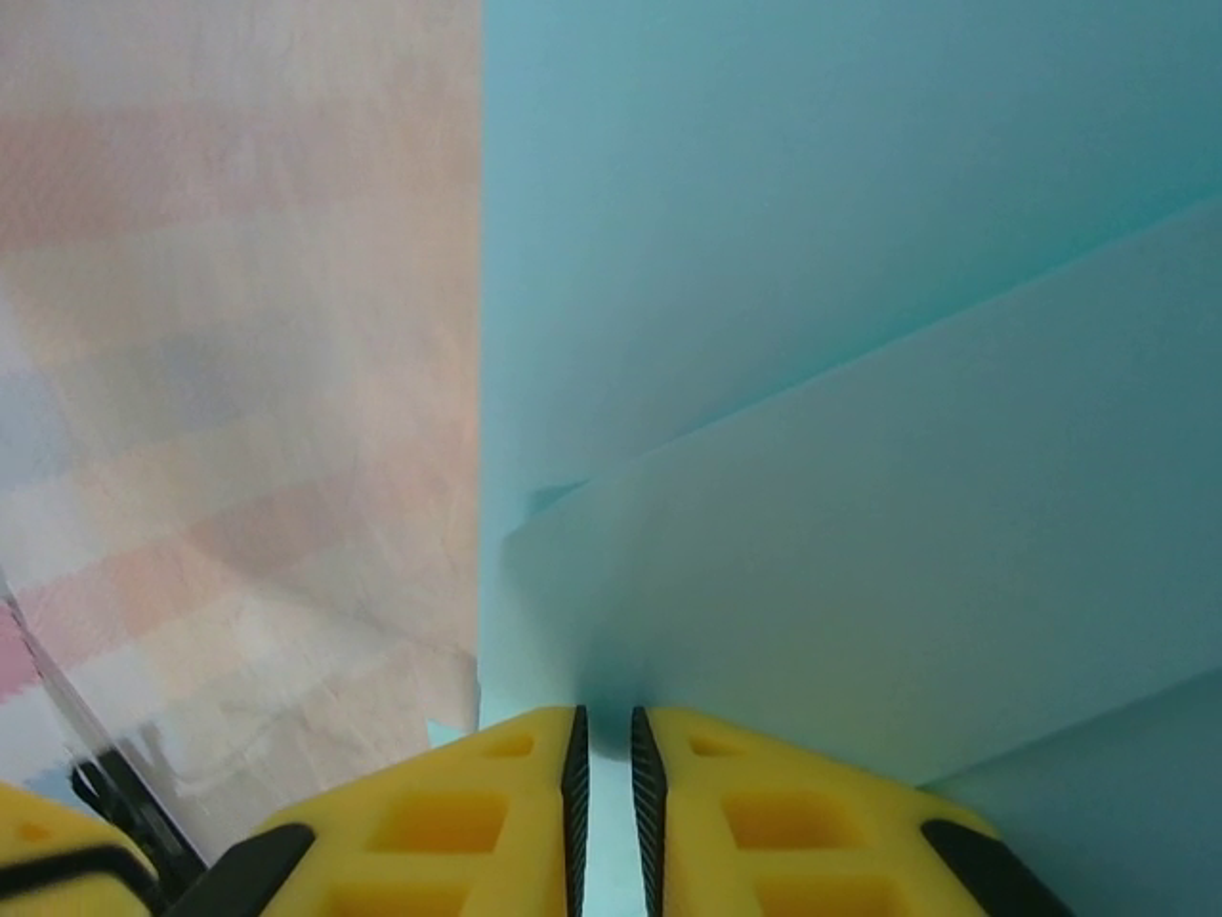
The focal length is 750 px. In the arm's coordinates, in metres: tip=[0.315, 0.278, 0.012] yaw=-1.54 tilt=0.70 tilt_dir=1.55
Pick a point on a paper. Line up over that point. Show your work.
Paper: pixel (940, 554)
Where the gripper would land: (622, 737)
Error right in the image ≈ 0.032 m
Error up in the image ≈ 0.038 m
Image right, in the arm's axes = (cos(yaw), sin(yaw)) = (cos(-1.54), sin(-1.54)) = (0.031, -1.000)
Image up, in the arm's axes = (-sin(yaw), cos(yaw)) = (1.000, 0.031)
Move = error right × image right + error up × image up = 0.032 × (0.031, -1.000) + 0.038 × (1.000, 0.031) = (0.039, -0.031) m
Goal = tip + move = (0.315, 0.278) + (0.039, -0.031) = (0.354, 0.247) m
Distance to move = √(0.039² + (-0.031)²) = 0.050 m
Lined up to begin with (within 0.02 m)? 0.050 ≥ 0.02, so no
